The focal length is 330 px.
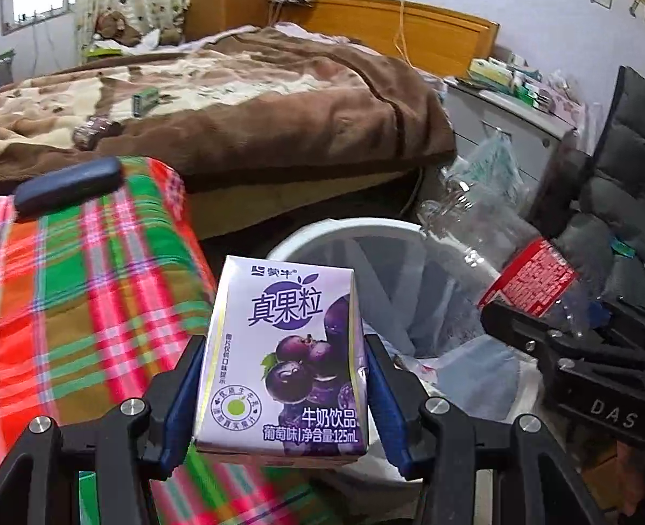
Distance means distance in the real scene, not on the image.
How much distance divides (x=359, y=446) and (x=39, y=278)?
28.4cm

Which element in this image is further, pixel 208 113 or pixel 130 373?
pixel 208 113

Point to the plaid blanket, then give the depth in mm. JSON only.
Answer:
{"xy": [21, 310], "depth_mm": 181}

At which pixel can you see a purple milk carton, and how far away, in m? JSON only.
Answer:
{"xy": [285, 353], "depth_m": 0.098}

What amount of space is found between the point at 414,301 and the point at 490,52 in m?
1.168

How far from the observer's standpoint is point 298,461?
0.085 metres

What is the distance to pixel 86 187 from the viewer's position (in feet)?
0.956

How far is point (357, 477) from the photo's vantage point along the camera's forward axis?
0.157 meters

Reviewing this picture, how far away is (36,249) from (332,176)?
0.666 meters

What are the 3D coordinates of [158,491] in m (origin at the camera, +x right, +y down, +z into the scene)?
(-0.082, 0.121, 0.127)

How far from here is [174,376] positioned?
3.35 inches

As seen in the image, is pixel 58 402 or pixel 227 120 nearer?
pixel 58 402

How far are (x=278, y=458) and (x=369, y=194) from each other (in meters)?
0.934

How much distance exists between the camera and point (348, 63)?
0.973 metres

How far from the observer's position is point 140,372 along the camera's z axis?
175mm

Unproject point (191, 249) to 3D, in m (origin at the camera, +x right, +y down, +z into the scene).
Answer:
(-0.128, -0.013, 0.308)

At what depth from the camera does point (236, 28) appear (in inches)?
64.05

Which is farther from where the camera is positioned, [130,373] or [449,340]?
[449,340]

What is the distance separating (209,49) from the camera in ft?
4.612
